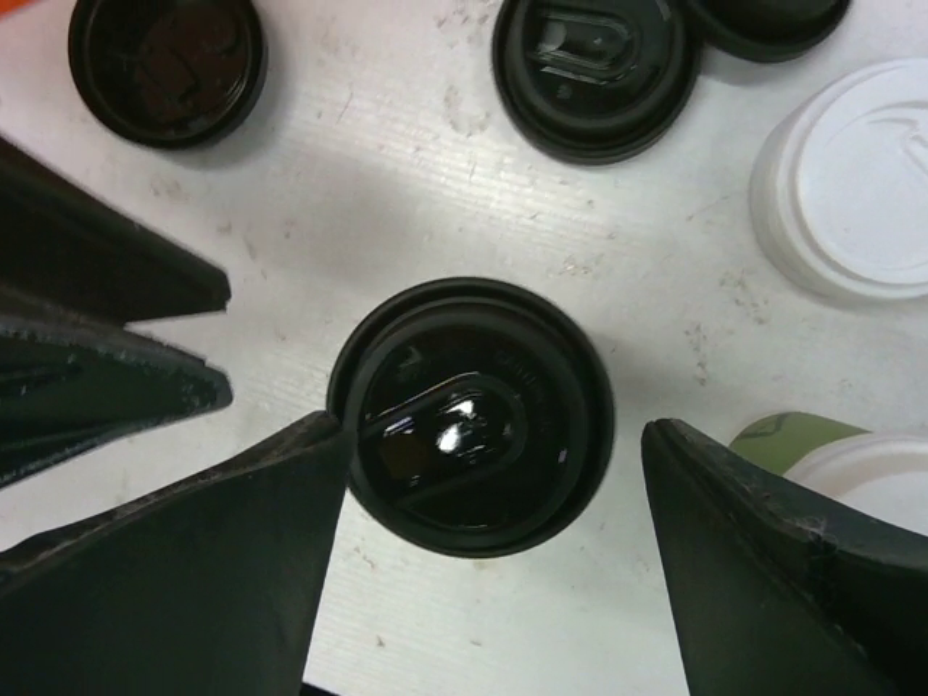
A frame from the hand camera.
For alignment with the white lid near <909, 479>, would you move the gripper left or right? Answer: right
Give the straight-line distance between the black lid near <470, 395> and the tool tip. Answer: 1.2 inches
